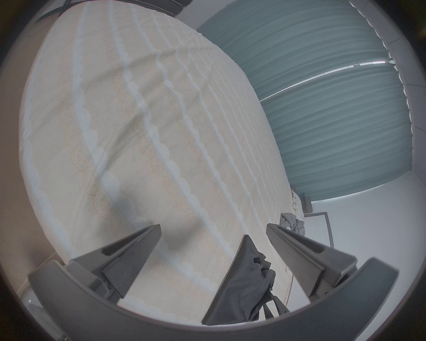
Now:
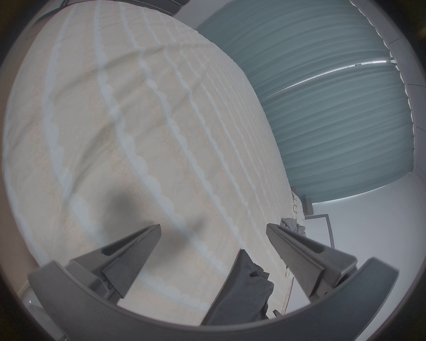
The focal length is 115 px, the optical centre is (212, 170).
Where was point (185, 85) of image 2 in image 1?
[195, 86]
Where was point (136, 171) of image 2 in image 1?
[160, 155]
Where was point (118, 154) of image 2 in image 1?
[146, 140]
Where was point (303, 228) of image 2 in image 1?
[302, 222]
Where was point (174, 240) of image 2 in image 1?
[190, 218]
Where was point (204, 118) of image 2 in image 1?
[212, 116]
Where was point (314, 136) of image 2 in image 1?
[312, 135]
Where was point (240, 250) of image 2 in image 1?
[244, 235]
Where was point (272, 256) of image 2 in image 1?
[272, 247]
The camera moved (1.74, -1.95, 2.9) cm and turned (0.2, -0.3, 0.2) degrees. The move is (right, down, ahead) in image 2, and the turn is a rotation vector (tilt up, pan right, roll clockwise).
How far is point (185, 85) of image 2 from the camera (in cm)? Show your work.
Match in image 1: (195, 86)
Lens distortion: too large to triangulate
Depth by eye ≈ 20.2 cm
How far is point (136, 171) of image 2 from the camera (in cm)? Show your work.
Match in image 1: (160, 155)
Lens distortion: too large to triangulate
Depth by eye ≈ 11.4 cm
